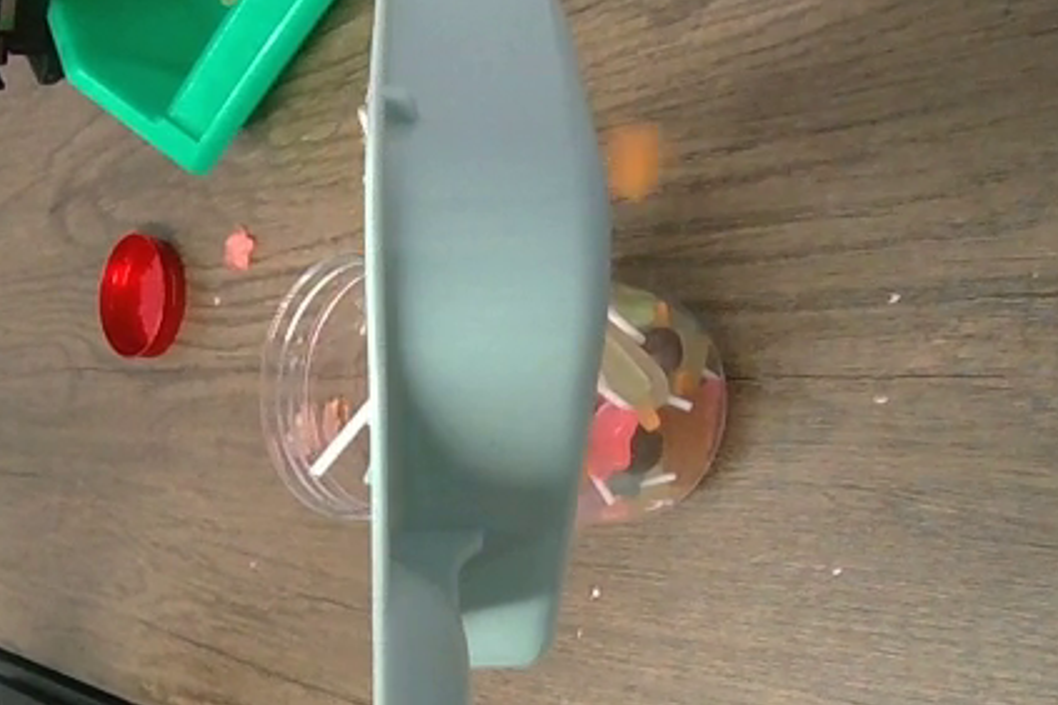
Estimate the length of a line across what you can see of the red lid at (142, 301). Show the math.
True span ≈ 6.2 cm
Opposite edges: (142, 236), (142, 356)
Span in pixels = 356 - 236 = 120 px
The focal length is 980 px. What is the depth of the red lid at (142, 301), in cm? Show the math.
Depth = focal length * true span / span in pixels = 980 * 6.2 / 120 = 50.6 cm
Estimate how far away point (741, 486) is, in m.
0.294
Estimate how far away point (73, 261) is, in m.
0.577
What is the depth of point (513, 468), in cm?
10.4
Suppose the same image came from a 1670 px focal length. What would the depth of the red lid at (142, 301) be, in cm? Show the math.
Depth = focal length * true span / span in pixels = 1670 * 6.2 / 120 = 86.3 cm
